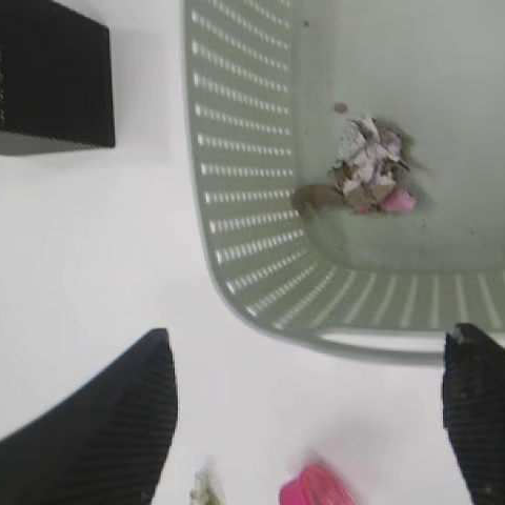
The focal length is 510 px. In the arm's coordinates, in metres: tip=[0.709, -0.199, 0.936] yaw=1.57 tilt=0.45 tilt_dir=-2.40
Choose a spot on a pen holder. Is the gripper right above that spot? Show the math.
Pen holder: at (36, 75)
Going straight down, the gripper lands at: (389, 256)
Gap right in the picture ≈ -0.157 m
Gap up in the picture ≈ 0.087 m
Picture right, in the arm's axes = (cos(yaw), sin(yaw)) = (cos(1.57), sin(1.57)) = (0.001, 1.000)
Picture up, in the arm's axes = (-sin(yaw), cos(yaw)) = (-1.000, 0.001)
Move = gap right × picture right + gap up × picture up = -0.157 × (0.001, 1.000) + 0.087 × (-1.000, 0.001) = (-0.087, -0.157) m
Goal = tip + move = (0.709, -0.199) + (-0.087, -0.157) = (0.622, -0.356) m
Distance to move = √((-0.087)² + (-0.157)²) = 0.179 m
Lined up (within 0.02 m)? 0.179 ≥ 0.02, so no
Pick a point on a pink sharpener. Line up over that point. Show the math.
Pink sharpener: at (321, 488)
Going straight down, the gripper lands at: (389, 256)
Gap right in the picture ≈ -0.030 m
Gap up in the picture ≈ -0.114 m
Picture right, in the arm's axes = (cos(yaw), sin(yaw)) = (cos(1.57), sin(1.57)) = (0.001, 1.000)
Picture up, in the arm's axes = (-sin(yaw), cos(yaw)) = (-1.000, 0.001)
Move = gap right × picture right + gap up × picture up = -0.030 × (0.001, 1.000) + (-0.114) × (-1.000, 0.001) = (0.114, -0.030) m
Goal = tip + move = (0.709, -0.199) + (0.114, -0.030) = (0.823, -0.229) m
Distance to move = √(0.114² + (-0.030)²) = 0.118 m
Lined up before the move (within 0.02 m)? 0.118 ≥ 0.02, so no
